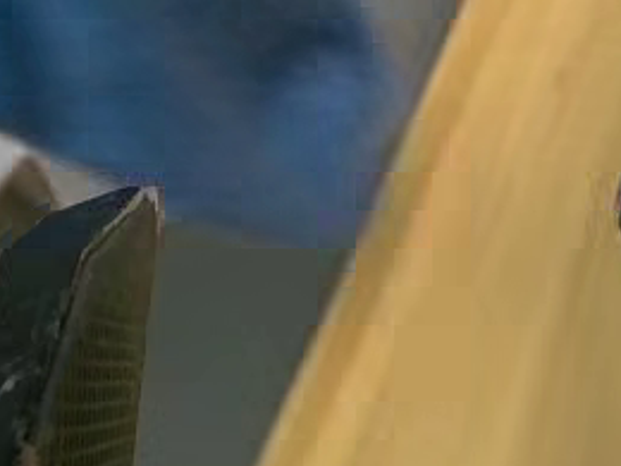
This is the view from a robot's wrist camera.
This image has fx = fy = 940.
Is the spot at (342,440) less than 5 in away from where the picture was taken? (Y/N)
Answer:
N.
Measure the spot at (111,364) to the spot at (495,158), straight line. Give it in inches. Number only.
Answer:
9.9
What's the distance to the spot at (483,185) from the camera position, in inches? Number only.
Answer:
12.2
